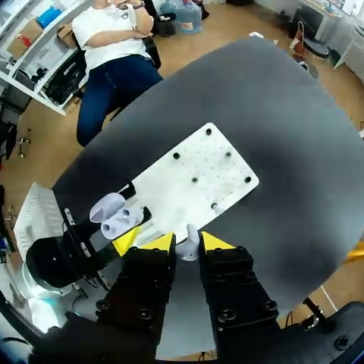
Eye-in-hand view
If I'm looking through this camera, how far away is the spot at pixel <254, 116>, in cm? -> About 30.2 centimeters.
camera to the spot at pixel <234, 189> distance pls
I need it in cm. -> About 29.1 centimeters.
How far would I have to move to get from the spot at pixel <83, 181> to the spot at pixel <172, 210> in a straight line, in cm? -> About 26.0 centimeters.
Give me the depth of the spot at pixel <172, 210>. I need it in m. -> About 0.310 meters.
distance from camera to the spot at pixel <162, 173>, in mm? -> About 322 millimeters.
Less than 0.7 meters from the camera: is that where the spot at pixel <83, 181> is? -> Yes.
